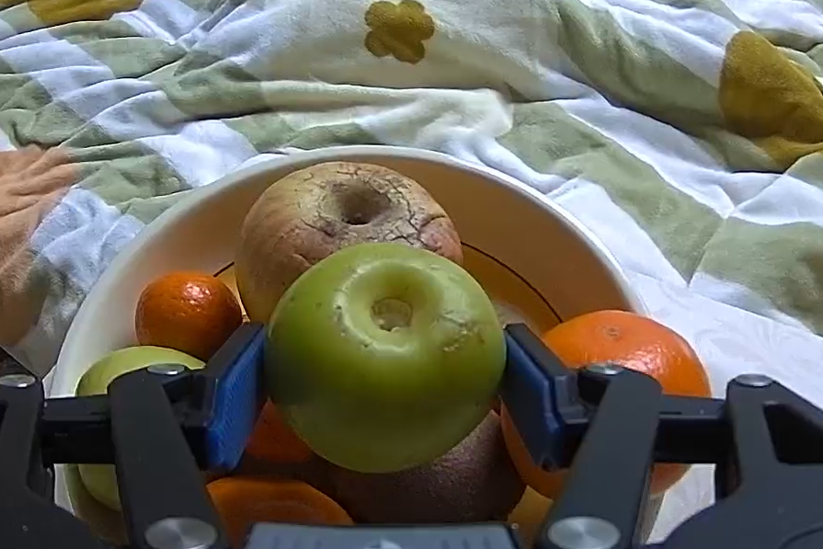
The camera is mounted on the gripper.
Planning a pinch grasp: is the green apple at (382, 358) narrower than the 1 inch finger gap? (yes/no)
No
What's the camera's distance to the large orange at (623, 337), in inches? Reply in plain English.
Maybe 6 inches.
